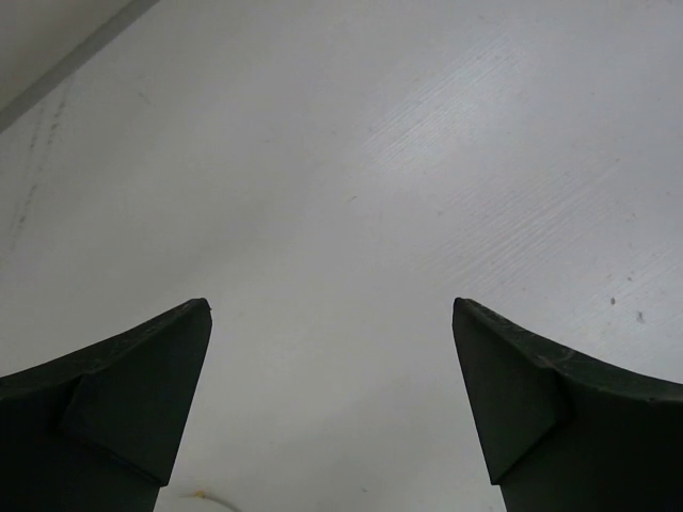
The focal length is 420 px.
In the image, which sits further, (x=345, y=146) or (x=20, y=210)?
(x=20, y=210)

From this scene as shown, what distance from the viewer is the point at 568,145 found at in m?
0.37

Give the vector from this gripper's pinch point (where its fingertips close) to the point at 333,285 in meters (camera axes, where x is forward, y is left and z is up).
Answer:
(0.243, 0.005, -0.006)

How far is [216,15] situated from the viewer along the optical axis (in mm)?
401

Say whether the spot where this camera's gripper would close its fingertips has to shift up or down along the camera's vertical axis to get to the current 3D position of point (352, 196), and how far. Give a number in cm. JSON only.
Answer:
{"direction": "up", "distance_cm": 7.7}

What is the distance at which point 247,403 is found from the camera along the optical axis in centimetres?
40.1

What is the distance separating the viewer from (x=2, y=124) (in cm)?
42.1

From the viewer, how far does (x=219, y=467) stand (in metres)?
0.40

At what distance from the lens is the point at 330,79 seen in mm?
392

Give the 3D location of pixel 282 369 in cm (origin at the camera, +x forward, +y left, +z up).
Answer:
(39.8, 5.9, -10.3)

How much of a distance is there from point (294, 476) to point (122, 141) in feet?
1.21

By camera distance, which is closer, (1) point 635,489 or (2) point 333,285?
(1) point 635,489

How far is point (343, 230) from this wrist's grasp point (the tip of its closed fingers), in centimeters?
24.7

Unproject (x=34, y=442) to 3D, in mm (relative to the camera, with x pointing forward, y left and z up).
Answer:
(68, 51, -30)

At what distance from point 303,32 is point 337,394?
0.34 meters

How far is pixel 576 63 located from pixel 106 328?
0.51 metres

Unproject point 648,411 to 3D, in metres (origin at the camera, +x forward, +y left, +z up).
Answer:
(0.054, -0.040, -0.019)

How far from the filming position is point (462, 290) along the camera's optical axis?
38.3 cm

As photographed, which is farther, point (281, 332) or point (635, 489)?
point (281, 332)

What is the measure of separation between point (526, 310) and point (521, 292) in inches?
0.68

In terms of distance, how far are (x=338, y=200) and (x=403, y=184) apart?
0.204 feet

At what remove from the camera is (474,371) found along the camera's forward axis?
0.13 m

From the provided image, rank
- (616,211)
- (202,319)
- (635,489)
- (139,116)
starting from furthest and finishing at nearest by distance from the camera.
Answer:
(139,116) > (616,211) > (202,319) > (635,489)

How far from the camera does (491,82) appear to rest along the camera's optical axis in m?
0.38

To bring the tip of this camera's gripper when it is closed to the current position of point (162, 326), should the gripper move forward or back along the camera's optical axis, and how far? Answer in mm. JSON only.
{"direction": "back", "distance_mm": 35}

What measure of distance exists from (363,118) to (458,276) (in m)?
0.17

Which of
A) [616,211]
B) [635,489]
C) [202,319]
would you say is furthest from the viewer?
[616,211]
